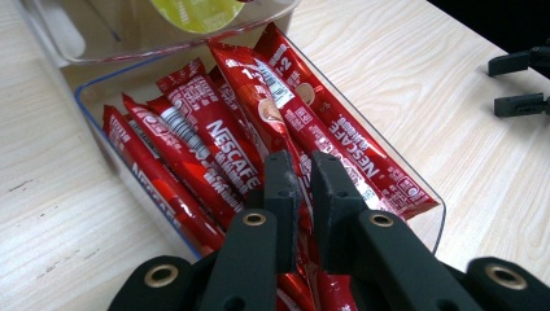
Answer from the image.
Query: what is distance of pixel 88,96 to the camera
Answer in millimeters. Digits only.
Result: 122
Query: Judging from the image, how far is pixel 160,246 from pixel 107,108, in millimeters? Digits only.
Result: 87
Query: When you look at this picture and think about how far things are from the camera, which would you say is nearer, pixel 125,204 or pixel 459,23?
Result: pixel 125,204
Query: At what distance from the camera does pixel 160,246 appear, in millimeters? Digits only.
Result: 172
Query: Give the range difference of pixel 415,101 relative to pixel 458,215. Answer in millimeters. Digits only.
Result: 73
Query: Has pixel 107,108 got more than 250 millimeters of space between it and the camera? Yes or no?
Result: no
